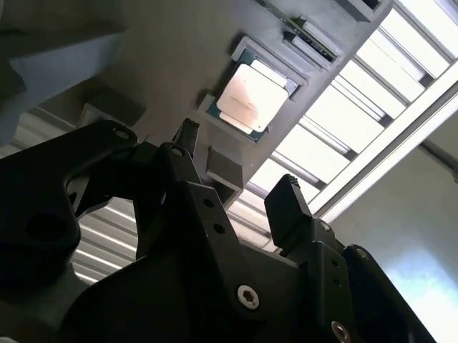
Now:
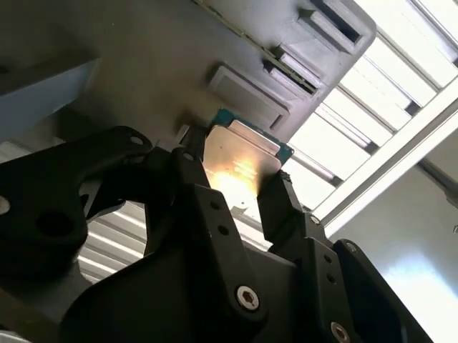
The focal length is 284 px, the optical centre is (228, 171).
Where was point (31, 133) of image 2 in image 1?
[57, 107]
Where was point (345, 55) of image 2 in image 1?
[363, 24]
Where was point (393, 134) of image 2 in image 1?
[406, 106]
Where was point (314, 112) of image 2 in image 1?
[330, 84]
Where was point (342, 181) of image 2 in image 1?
[357, 155]
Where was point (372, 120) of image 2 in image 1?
[386, 92]
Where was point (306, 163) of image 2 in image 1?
[320, 137]
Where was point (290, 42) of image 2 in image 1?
[310, 13]
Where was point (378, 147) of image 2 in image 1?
[392, 119]
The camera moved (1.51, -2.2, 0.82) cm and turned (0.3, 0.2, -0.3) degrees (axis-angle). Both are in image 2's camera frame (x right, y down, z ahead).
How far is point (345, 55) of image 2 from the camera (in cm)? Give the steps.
In image 1: (363, 24)
Lens distortion: small
Corrected for the turn = (363, 24) rotated by (-0.3, -0.2, 0.3) degrees = (362, 27)
Shift in y = 27 − 55 = -28 px
Pixels from centre = 27 − 171 = -144 px
Depth = (focal length × move down − pixels from centre × move ahead) ÷ shift = (284 × (-2.2) − (-144) × 0.82) ÷ (-28) = (-624.8 − (-118.08)) ÷ (-28) = -506.72 ÷ (-28) = 18.1 cm
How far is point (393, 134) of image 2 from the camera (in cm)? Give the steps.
In image 1: (406, 106)
Lens distortion: small
Corrected for the turn = (406, 106) rotated by (-0.3, -0.2, 0.3) degrees = (405, 109)
Shift in y = 109 − 134 = -25 px
Pixels from centre = 109 − 171 = -62 px
Depth = (focal length × move down − pixels from centre × move ahead) ÷ shift = (284 × (-2.2) − (-62) × 0.82) ÷ (-25) = (-624.8 − (-50.84)) ÷ (-25) = -573.96 ÷ (-25) = 23.0 cm
